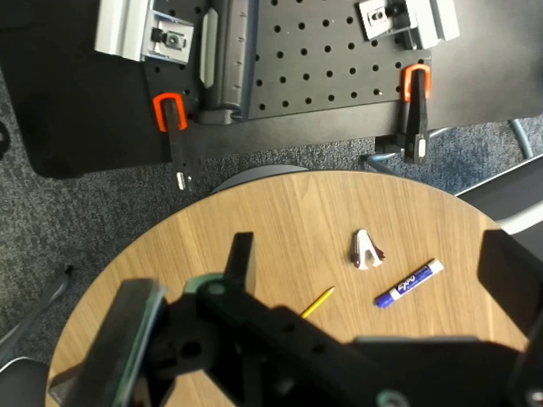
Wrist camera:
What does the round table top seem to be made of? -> It seems to be made of light-coloured wood or a wood-look laminate.
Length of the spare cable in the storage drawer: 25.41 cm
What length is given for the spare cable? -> 25.41 cm
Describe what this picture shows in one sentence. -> A gripper is held over a round wooden table with a few small office items on it, next to a black work surface with orange-tipped clamps, above a grey carpet.
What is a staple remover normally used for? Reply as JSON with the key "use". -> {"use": "pulling staples out of paper"}
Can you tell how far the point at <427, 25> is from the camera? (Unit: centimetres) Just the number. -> 40.6
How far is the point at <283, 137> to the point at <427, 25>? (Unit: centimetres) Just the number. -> 18.8
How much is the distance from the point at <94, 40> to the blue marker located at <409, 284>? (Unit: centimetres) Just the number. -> 56.3
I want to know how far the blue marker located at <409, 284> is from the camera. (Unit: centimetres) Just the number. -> 67.9
